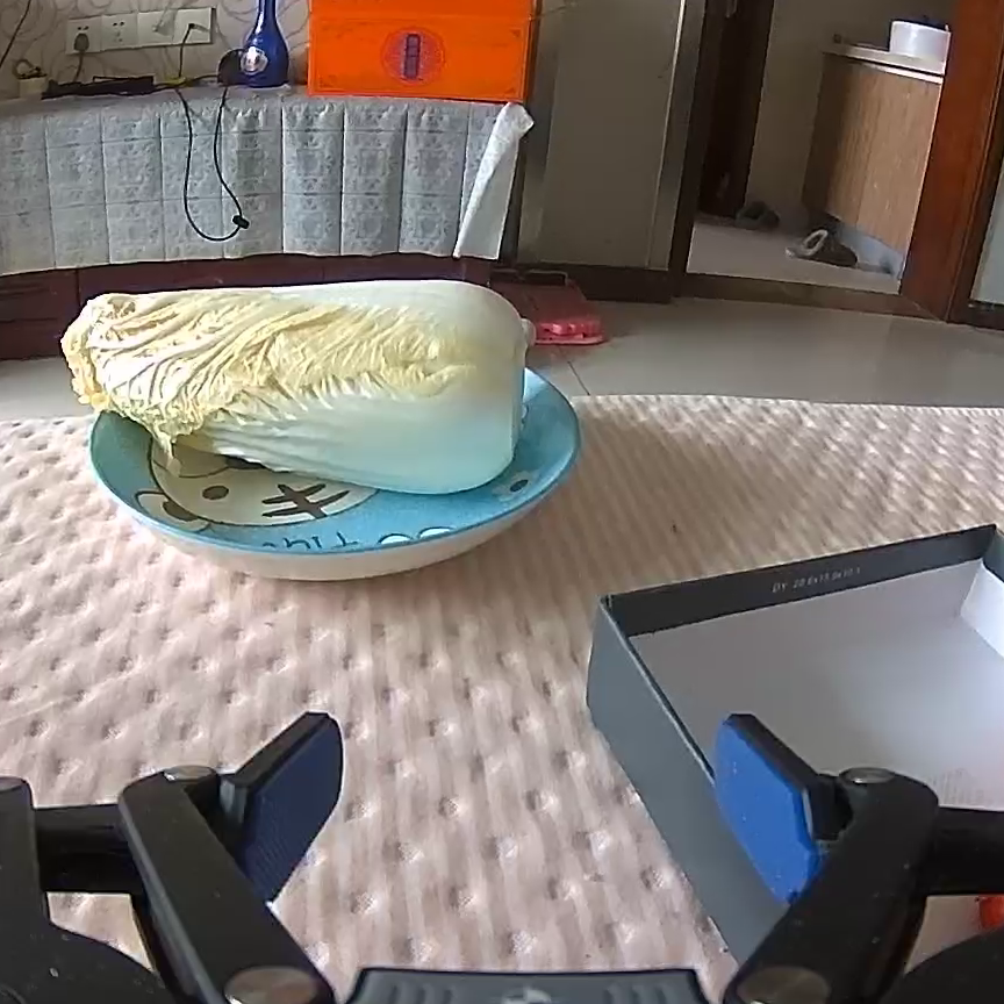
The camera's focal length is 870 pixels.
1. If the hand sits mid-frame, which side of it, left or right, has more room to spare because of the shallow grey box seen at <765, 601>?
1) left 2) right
1
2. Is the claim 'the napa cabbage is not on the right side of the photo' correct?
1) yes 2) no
1
